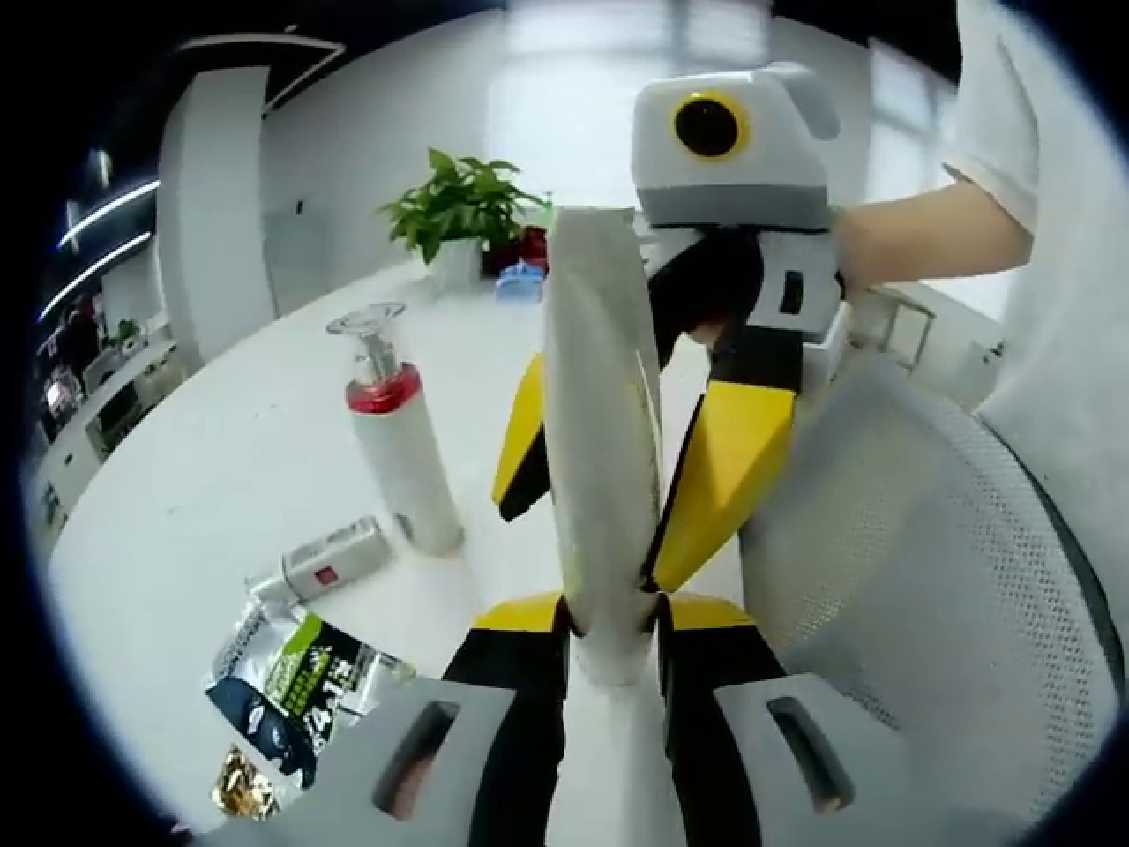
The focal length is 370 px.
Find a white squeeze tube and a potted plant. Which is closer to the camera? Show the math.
White squeeze tube: pixel (602, 357), depth ≈ 6.9 cm
Potted plant: pixel (464, 210), depth ≈ 67.4 cm
Compare the depths: 6.9 < 67.4
Closer to the camera: white squeeze tube
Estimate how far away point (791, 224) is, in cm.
11.4
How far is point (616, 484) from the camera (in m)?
0.079
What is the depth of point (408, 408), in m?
0.177
